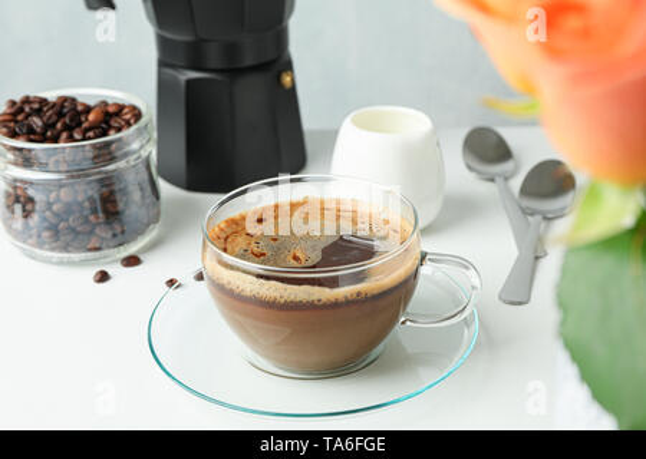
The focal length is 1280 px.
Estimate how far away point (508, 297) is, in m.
0.617
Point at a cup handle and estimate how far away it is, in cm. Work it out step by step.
Location: (467, 304)
Opposite edges: (427, 326), (464, 258)
Span in the image = sqrt((464 - 427)^2 + (326 - 258)^2) = 77 px
Actual span: about 3.5 cm
Depth = focal length * actual span / span in the image = 1280 * 3.5 / 77 = 58.2 cm
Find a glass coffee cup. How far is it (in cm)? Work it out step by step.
Location: (320, 273)
Opposite edges: (203, 258), (478, 290)
Span in the image = sqrt((478 - 203)^2 + (290 - 258)^2) = 277 px
Actual span: about 11.7 cm
Depth = focal length * actual span / span in the image = 1280 * 11.7 / 277 = 54.1 cm
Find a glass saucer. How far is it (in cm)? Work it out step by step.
Location: (269, 393)
Opposite edges: (154, 356), (464, 359)
Span in the image = sqrt((464 - 154)^2 + (359 - 356)^2) = 310 px
Actual span: about 13.5 cm
Depth = focal length * actual span / span in the image = 1280 * 13.5 / 310 = 55.7 cm
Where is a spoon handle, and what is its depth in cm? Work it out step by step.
Location: (523, 268)
Opposite edges: (511, 303), (539, 215)
Span in the image = sqrt((539 - 511)^2 + (303 - 215)^2) = 92 px
Actual span: about 4.5 cm
Depth = focal length * actual span / span in the image = 1280 * 4.5 / 92 = 62.6 cm
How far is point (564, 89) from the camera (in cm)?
30.3
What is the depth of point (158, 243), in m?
0.684
